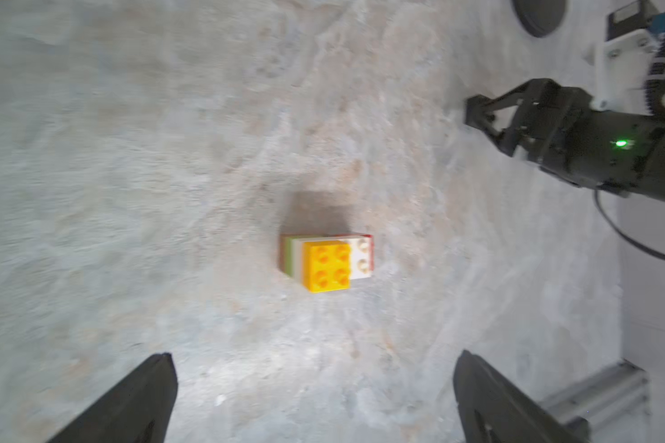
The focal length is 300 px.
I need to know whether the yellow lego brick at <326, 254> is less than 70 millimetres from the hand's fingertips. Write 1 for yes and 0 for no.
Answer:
0
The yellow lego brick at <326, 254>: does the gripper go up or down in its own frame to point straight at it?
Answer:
down
